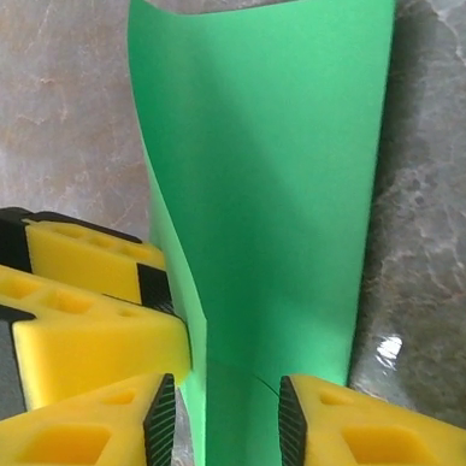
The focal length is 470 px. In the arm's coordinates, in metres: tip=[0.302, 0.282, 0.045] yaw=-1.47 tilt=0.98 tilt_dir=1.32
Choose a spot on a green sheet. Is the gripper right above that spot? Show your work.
Green sheet: pixel (260, 100)
Spot straight below the gripper: (318, 360)
Gap right in the picture ≈ -0.018 m
Gap up in the picture ≈ 0.059 m
Picture right, in the arm's axes = (cos(yaw), sin(yaw)) = (cos(-1.47), sin(-1.47)) = (0.101, -0.995)
Picture up, in the arm's axes = (-sin(yaw), cos(yaw)) = (0.995, 0.101)
Move = gap right × picture right + gap up × picture up = -0.018 × (0.101, -0.995) + 0.059 × (0.995, 0.101) = (0.057, 0.024) m
New position = tip + move = (0.302, 0.282) + (0.057, 0.024) = (0.359, 0.306) m
Length of the move = √(0.057² + 0.024²) = 0.062 m
Lined up (within 0.02 m)? 0.062 ≥ 0.02, so no
